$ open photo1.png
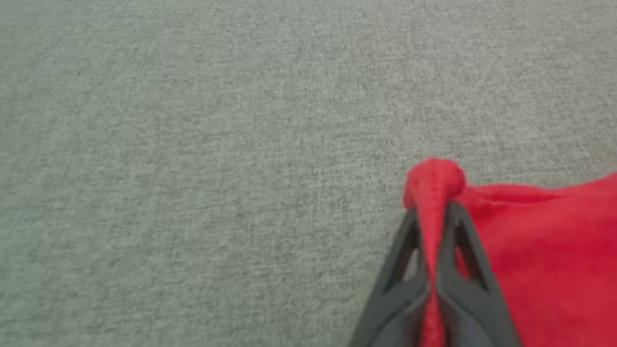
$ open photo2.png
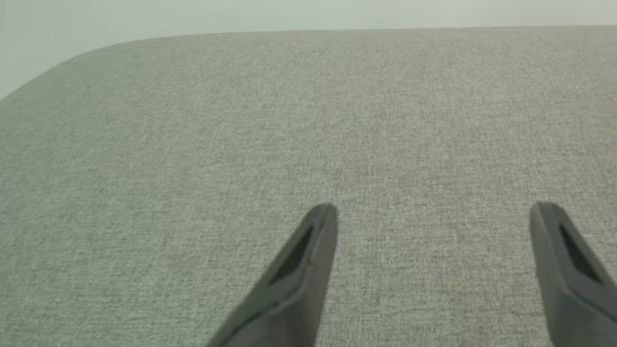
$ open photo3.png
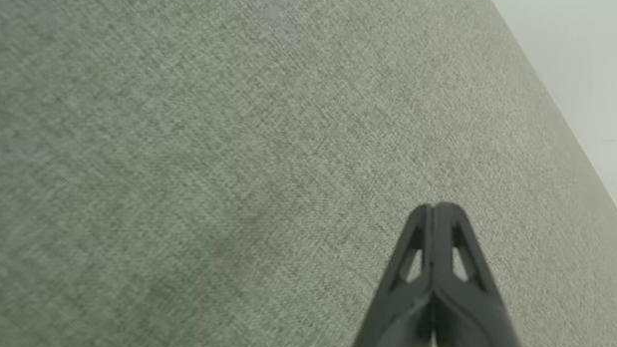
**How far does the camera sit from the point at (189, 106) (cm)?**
13.9

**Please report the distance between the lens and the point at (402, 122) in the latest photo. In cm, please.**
19.3

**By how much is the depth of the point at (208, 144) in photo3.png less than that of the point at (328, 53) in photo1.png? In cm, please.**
5.0

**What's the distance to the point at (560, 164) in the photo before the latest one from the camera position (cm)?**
21.8

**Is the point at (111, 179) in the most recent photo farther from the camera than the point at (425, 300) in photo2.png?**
nope

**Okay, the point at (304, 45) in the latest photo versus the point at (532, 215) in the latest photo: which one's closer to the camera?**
point at (304, 45) in the latest photo

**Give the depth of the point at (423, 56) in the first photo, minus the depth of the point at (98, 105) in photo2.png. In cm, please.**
-17.9

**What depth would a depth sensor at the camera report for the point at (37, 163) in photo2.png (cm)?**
30.4

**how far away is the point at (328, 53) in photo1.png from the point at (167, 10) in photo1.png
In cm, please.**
8.8

